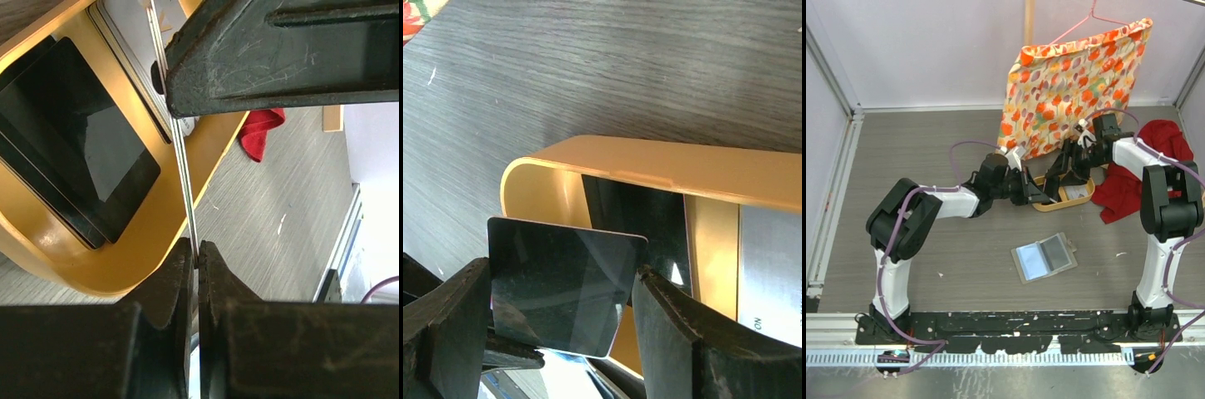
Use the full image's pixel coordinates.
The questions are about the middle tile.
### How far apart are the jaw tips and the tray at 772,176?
approx. 7.8 cm

